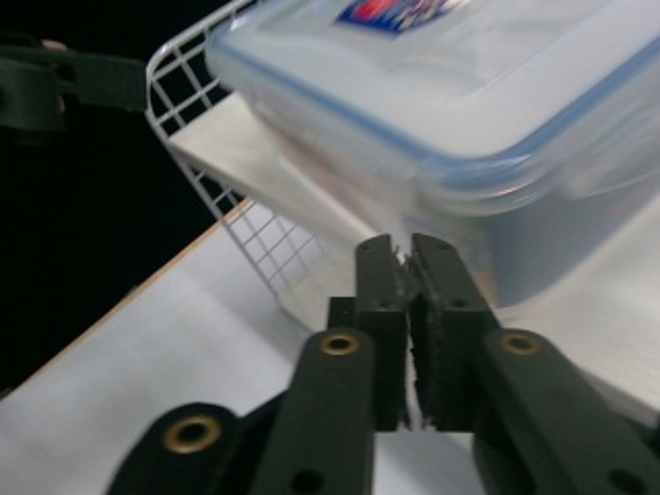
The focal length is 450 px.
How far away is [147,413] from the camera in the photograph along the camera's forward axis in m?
0.431

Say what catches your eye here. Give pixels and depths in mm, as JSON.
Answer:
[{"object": "white sheet", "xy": [269, 172], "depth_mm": 249}]

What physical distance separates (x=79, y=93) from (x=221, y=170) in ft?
0.260

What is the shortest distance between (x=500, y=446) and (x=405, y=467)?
0.287m

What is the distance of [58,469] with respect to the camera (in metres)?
0.426

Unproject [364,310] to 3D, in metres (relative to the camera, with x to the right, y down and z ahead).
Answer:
(0.006, 0.011, 0.076)

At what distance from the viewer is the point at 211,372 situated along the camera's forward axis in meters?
0.435

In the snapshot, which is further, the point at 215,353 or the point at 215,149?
the point at 215,353

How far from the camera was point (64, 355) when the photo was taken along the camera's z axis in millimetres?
529

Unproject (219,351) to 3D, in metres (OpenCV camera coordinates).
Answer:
(-0.107, 0.102, 0.450)

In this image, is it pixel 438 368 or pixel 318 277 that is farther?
pixel 318 277

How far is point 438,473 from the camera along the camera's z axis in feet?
0.997

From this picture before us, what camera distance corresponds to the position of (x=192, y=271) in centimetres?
54.8

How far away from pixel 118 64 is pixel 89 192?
796 mm

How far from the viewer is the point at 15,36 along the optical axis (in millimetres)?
254

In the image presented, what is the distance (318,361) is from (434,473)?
0.289 m

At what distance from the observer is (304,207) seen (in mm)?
217
